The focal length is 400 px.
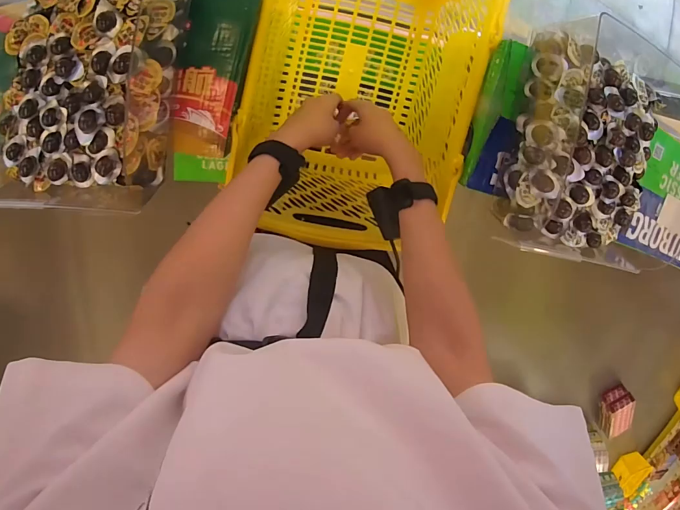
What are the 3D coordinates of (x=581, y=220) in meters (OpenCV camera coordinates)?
(0.318, -0.056, 0.458)

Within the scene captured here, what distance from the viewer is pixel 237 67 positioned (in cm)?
42.7

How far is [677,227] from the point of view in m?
0.544

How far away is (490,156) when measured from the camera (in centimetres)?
49.1

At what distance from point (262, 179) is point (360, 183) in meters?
0.348

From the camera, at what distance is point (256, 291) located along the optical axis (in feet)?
1.299

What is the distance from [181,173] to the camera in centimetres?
106.8

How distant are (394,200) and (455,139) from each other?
0.141 metres

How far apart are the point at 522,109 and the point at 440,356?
0.323 m

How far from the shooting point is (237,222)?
0.376 m

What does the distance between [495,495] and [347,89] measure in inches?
26.05

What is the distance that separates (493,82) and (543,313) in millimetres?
1954

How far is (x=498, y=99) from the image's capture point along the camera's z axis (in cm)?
46.3

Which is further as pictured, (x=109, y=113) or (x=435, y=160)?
(x=435, y=160)

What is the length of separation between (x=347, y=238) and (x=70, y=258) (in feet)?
5.217

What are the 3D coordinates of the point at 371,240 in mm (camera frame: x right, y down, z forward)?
(46, -22, 575)

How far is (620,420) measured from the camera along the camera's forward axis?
1754mm

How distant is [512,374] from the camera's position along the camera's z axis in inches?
86.26

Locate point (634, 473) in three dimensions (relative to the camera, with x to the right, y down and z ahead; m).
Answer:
(2.258, 1.546, 2.062)
